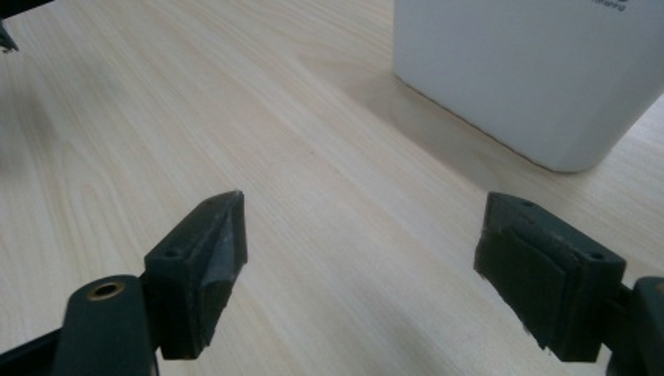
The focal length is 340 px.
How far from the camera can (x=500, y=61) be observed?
0.555 ft

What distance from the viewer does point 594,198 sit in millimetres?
180

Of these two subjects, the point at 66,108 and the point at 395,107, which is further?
the point at 66,108

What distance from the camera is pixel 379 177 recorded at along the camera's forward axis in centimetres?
19.9

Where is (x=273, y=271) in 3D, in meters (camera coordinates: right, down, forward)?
(-0.029, 0.043, 0.172)

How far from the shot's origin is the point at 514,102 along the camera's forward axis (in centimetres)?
17.7

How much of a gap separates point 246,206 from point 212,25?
0.206 m

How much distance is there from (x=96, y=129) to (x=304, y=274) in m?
0.193

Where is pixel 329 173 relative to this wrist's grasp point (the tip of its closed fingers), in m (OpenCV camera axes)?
(-0.010, -0.015, 0.092)

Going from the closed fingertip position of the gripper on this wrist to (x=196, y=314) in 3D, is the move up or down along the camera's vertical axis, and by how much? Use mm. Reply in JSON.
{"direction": "down", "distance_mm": 19}

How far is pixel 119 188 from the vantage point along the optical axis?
211 millimetres

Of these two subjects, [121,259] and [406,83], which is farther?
[406,83]

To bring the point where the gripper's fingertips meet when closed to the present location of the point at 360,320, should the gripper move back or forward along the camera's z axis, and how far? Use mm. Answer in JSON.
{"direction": "forward", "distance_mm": 43}

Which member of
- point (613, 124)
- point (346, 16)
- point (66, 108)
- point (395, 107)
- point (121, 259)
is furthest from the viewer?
point (346, 16)

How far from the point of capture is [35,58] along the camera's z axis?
30.5cm

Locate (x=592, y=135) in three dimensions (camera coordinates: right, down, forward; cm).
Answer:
(12.4, -2.5, 16.0)

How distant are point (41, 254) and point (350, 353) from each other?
17.8 cm

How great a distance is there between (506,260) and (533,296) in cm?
1.1

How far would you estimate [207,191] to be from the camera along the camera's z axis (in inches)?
8.03

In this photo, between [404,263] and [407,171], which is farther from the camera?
[407,171]

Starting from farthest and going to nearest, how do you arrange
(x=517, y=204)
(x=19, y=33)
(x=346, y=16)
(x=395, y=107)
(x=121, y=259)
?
(x=19, y=33) > (x=346, y=16) > (x=395, y=107) > (x=121, y=259) > (x=517, y=204)

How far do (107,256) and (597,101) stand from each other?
252 millimetres

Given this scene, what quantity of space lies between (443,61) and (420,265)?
0.390 ft

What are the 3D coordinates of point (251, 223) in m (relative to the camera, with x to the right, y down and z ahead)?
(-0.044, 0.020, 0.189)

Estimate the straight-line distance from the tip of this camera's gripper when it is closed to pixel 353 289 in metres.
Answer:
0.066

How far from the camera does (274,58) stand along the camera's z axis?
0.274 metres

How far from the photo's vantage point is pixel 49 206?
20.8 centimetres
